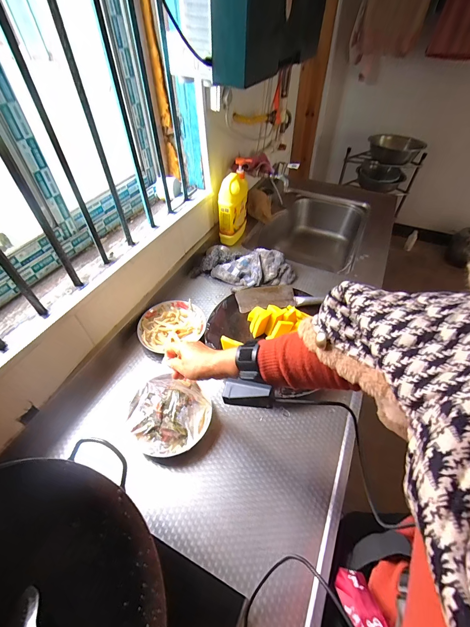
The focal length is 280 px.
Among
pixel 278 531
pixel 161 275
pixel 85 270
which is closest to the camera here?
pixel 278 531

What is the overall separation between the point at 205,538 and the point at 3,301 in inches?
23.85

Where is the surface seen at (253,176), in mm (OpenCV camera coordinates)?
(66, -488, 990)

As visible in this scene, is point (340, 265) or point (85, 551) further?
point (340, 265)

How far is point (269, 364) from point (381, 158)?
184.2cm

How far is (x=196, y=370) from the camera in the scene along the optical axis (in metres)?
0.439

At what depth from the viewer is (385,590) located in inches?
12.71

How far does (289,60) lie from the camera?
2.308ft

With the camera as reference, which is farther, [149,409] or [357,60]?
[357,60]

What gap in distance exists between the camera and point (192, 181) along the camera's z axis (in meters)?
0.902

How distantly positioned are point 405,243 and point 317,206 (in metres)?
1.221

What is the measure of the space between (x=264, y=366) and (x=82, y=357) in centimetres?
44.1

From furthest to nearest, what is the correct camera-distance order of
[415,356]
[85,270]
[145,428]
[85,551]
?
1. [85,270]
2. [145,428]
3. [85,551]
4. [415,356]

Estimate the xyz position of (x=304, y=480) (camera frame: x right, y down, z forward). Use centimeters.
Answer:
(12.8, 30.9, 51.3)

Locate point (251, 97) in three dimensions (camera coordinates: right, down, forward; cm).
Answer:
(5.9, -76.9, 99.5)

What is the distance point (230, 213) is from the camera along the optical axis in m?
0.891

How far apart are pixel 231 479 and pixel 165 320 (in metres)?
0.399

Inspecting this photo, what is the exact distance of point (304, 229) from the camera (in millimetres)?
1329

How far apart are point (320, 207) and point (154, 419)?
1141mm

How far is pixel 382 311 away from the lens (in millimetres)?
245

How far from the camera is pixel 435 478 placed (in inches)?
5.31

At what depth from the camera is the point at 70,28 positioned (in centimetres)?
73.2

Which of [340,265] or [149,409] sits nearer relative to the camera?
[149,409]
